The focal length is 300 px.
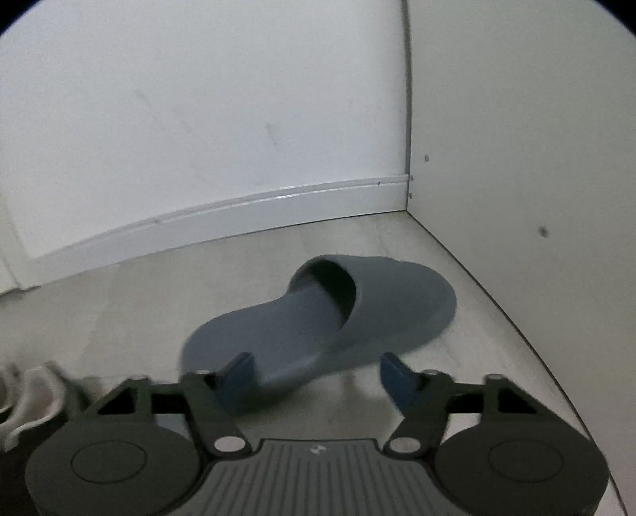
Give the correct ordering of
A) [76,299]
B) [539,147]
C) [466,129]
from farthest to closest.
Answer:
[76,299]
[466,129]
[539,147]

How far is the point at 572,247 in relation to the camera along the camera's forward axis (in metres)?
0.205

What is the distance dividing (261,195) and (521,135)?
40.9 centimetres

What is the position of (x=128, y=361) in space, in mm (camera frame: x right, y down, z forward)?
(-245, 100, 303)

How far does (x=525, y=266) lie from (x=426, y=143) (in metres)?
0.263

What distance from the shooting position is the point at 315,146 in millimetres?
458

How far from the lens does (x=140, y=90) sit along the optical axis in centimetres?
32.8

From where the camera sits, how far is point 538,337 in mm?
259

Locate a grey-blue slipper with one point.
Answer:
(318, 318)

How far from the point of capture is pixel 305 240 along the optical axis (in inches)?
19.32

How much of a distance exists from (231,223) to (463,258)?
38.6 centimetres

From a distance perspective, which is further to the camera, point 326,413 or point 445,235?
point 445,235

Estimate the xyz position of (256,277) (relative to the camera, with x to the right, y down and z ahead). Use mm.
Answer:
(-97, -6, 422)

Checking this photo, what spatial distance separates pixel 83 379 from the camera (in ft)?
0.899

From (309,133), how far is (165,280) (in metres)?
0.336

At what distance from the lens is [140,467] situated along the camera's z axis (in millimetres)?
41

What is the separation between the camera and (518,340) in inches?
11.29
